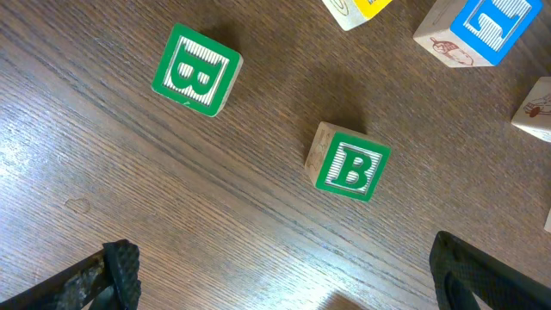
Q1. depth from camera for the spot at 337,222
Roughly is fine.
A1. Close to 18cm.

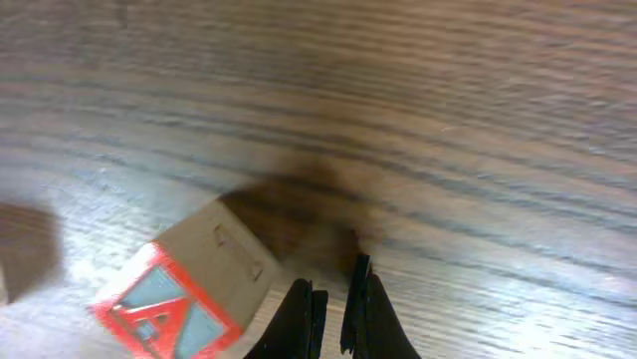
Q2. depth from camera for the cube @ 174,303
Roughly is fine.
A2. Close to 8cm.

